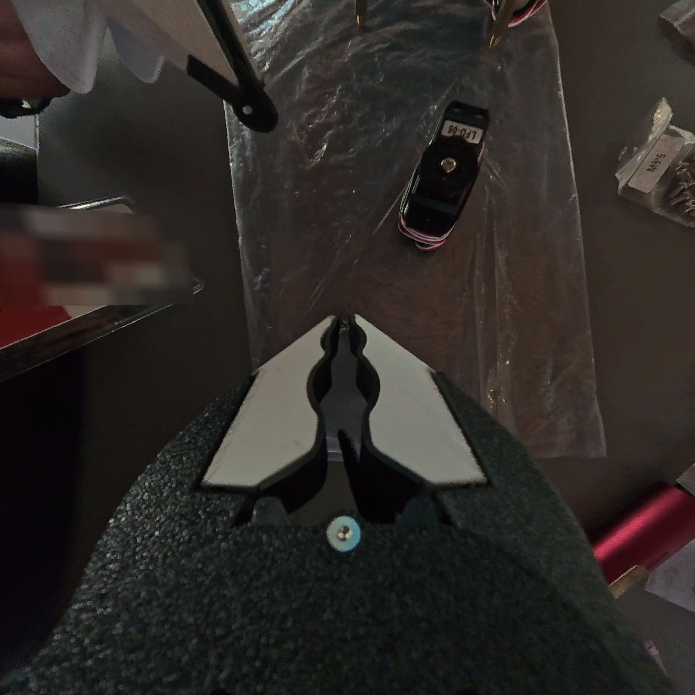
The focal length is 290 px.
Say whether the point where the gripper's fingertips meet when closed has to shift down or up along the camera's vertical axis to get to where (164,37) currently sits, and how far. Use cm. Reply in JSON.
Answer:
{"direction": "up", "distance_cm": 7.4}

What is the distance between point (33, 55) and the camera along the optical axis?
0.13 metres

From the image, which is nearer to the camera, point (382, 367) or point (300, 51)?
point (382, 367)

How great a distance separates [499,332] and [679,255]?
3.65 inches

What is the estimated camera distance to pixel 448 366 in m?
0.15

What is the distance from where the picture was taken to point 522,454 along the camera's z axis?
0.228ft

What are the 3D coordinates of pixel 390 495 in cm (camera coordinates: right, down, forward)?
(1.1, 3.7, 7.2)

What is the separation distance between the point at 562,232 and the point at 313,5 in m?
0.18

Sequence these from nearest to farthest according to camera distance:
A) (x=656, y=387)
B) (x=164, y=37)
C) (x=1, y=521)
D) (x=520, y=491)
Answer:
(x=520, y=491), (x=164, y=37), (x=656, y=387), (x=1, y=521)

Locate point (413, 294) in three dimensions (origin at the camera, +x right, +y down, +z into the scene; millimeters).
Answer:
(35, -28, 154)

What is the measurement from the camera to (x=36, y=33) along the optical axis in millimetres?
98

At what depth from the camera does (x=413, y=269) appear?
155 mm

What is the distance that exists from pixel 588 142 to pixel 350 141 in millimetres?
121

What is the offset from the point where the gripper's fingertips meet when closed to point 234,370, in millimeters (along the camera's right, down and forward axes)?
(-62, 28, 10)

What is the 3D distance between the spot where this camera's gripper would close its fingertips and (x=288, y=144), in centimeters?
10.2

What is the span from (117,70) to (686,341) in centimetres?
33.9

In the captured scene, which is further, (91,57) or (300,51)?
(300,51)

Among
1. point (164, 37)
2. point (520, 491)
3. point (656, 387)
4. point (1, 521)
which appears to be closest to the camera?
point (520, 491)

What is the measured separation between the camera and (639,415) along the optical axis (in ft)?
0.47

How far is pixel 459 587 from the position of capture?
0.04 meters

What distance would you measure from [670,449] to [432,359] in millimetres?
121

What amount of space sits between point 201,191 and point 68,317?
0.303ft

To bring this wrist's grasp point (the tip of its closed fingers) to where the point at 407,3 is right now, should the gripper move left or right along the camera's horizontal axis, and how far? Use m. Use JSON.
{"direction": "right", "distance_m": 0.033}

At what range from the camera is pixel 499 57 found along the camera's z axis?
0.497 feet

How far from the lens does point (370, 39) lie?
6.20 inches

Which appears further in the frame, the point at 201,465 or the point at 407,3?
the point at 407,3

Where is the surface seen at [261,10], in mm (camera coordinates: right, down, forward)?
(-48, -187, 162)
